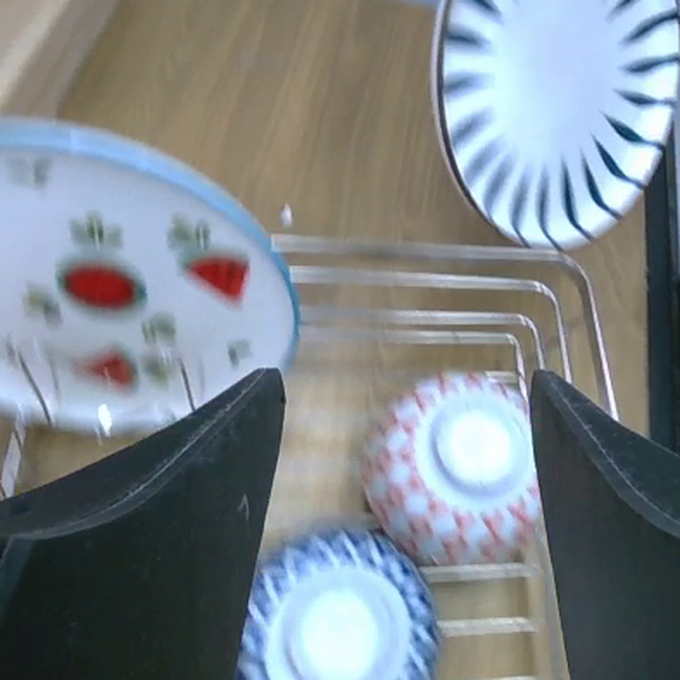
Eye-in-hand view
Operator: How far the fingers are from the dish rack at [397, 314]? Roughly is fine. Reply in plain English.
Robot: About 13 inches straight-line.
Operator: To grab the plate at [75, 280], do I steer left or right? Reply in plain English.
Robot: For the plate at [75, 280], it's left.
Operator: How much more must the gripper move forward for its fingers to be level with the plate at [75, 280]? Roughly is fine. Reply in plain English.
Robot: 5 inches.
